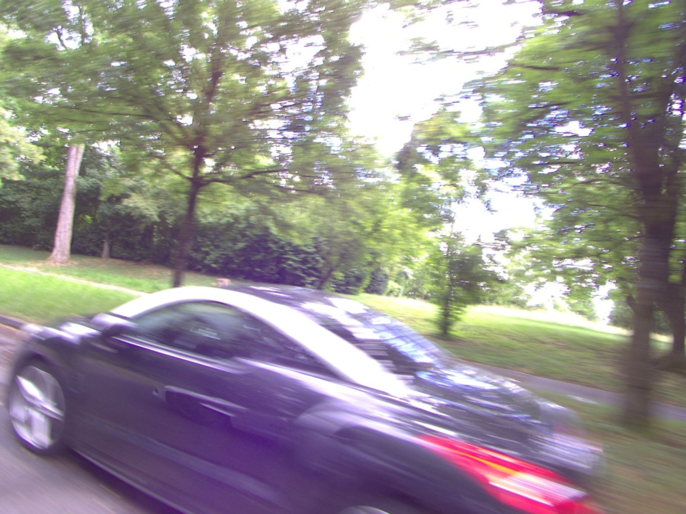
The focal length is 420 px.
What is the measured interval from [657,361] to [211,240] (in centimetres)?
1737

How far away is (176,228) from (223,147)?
14586mm

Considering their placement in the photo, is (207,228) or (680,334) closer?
(680,334)

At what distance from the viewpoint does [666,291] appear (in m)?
4.79

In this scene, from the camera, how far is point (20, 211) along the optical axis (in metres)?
22.8

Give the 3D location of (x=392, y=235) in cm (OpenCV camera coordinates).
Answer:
(165, -68, 1444)

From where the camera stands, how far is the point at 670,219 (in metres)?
4.64

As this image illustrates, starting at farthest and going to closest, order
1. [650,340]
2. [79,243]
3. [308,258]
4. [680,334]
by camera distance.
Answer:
[79,243] > [308,258] > [680,334] > [650,340]

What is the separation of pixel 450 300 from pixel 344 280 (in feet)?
20.3

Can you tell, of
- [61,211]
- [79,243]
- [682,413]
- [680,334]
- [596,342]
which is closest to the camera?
[682,413]

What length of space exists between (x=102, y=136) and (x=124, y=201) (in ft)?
45.3

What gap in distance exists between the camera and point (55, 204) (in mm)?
21616

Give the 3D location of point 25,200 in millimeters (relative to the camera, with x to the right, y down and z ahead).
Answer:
(-17429, -2996, 22363)

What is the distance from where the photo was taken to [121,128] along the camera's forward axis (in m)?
6.83

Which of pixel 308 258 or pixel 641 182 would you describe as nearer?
pixel 641 182

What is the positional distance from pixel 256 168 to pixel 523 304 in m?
43.0

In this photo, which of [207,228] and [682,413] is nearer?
[682,413]

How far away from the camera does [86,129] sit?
854 cm

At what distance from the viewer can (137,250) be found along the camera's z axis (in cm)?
2098

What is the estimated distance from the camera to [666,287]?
478 cm

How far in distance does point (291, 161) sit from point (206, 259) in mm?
14730

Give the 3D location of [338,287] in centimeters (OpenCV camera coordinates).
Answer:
(-20, 126, 1800)

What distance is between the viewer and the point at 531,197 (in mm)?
14778
